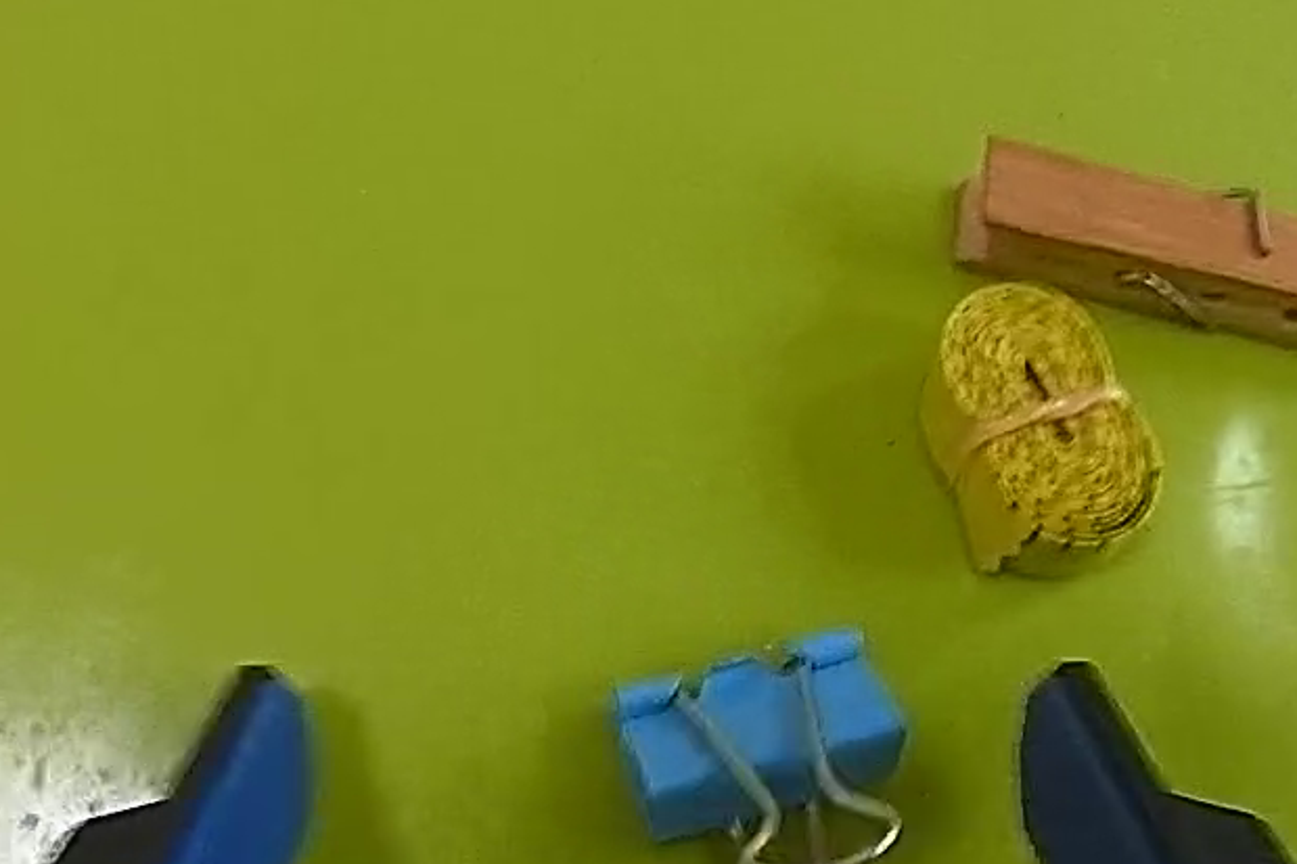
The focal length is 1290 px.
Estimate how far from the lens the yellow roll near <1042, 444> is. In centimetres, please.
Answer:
About 12.5cm.
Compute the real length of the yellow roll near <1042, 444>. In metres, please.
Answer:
I'd guess 0.031m.
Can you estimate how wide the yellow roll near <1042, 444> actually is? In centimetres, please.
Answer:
Roughly 2.1cm.
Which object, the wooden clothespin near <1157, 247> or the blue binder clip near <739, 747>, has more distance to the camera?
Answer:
The wooden clothespin, it's more distant.
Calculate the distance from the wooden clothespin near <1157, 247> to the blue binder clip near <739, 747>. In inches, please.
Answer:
Just about 2.8in.
